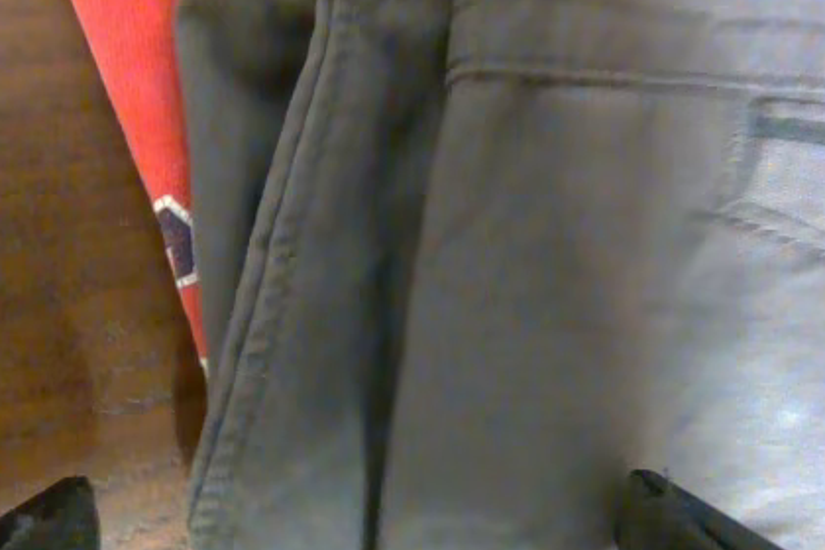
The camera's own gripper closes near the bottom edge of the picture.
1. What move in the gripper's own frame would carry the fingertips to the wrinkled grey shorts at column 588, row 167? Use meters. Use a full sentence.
I can touch the wrinkled grey shorts at column 588, row 167 with my fingertips by moving 0.042 meters right, 0.044 meters up and 0.042 meters forward.
